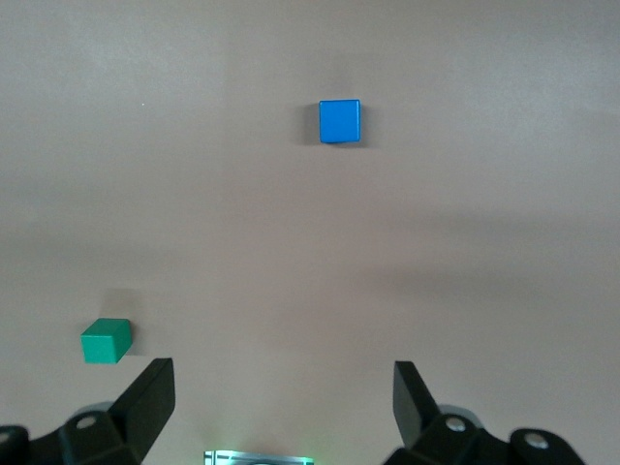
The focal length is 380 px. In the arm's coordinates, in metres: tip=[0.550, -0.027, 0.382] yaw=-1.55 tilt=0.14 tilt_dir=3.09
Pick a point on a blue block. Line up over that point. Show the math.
Blue block: at (339, 115)
Spot straight below the gripper: (305, 206)
Error right in the image: about 0.045 m
Error up in the image: about 0.121 m
Image right, in the arm's axes = (cos(yaw), sin(yaw)) = (cos(-1.55), sin(-1.55)) = (0.021, -1.000)
Image up, in the arm's axes = (-sin(yaw), cos(yaw)) = (1.000, 0.021)
Move = error right * image right + error up * image up = 0.045 * (0.021, -1.000) + 0.121 * (1.000, 0.021) = (0.122, -0.042) m
Target = tip + move = (0.550, -0.027) + (0.122, -0.042) = (0.672, -0.069) m
Distance to move = sqrt(0.122^2 + (-0.042)^2) = 0.129 m
Lined up to begin with (within 0.02 m)? 0.129 >= 0.02, so no
